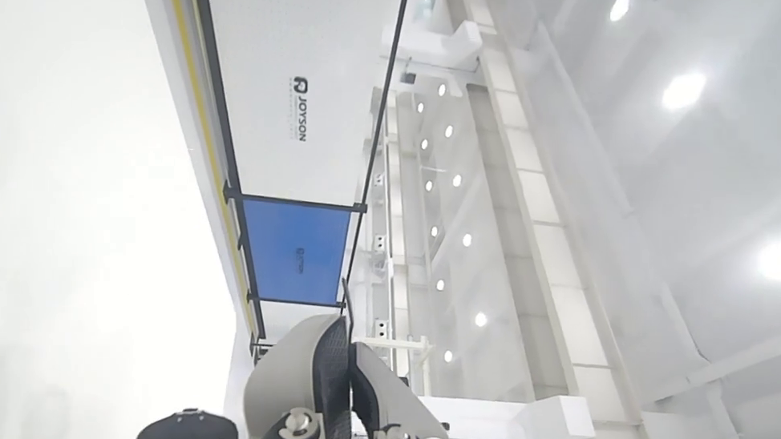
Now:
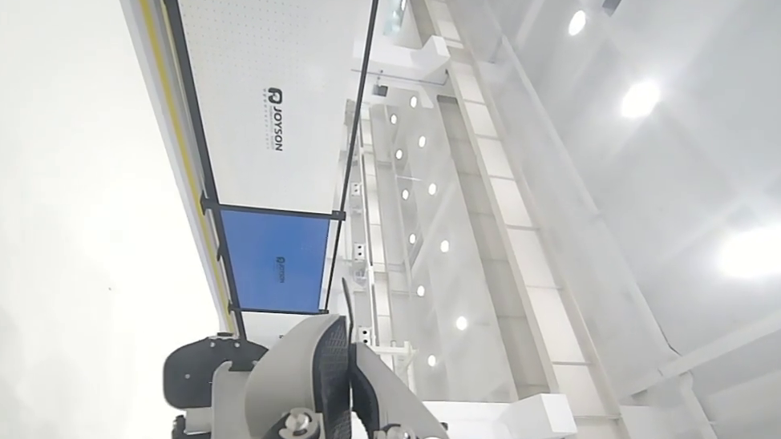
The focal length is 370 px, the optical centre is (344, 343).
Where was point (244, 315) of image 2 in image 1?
[263, 304]
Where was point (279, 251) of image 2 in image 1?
[299, 242]
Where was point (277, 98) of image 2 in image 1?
[302, 88]
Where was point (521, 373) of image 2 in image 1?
[540, 373]
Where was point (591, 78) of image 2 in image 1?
[630, 69]
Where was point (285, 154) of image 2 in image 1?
[308, 144]
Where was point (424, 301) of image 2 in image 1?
[443, 296]
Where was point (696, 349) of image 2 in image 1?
[727, 357]
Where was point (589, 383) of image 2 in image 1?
[611, 387]
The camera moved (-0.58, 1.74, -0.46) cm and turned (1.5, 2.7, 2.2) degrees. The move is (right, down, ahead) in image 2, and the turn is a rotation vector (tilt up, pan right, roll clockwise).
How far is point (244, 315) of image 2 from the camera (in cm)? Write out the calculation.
In image 1: (263, 304)
Lens distortion: small
Corrected for the turn = (263, 304) rotated by (-1.5, -2.7, -2.2) degrees = (243, 317)
Disparity in y = 317 − 315 = 2 px, too small to triangulate
Depth ≈ 350.4 cm
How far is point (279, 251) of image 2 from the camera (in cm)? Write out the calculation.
In image 1: (299, 242)
Lens distortion: small
Corrected for the turn = (299, 242) rotated by (-1.5, -2.7, -2.2) degrees = (278, 254)
Disparity in y = 254 − 251 = 3 px, too small to triangulate
Depth ≈ 273.9 cm
